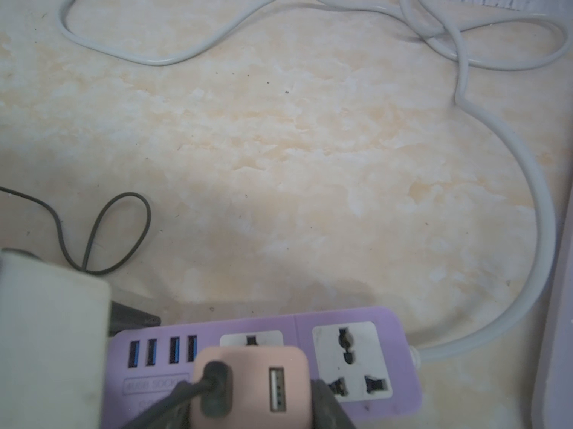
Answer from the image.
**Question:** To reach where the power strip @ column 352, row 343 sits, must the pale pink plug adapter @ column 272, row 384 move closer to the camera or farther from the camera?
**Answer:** farther

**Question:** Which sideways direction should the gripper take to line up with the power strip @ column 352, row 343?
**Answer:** right

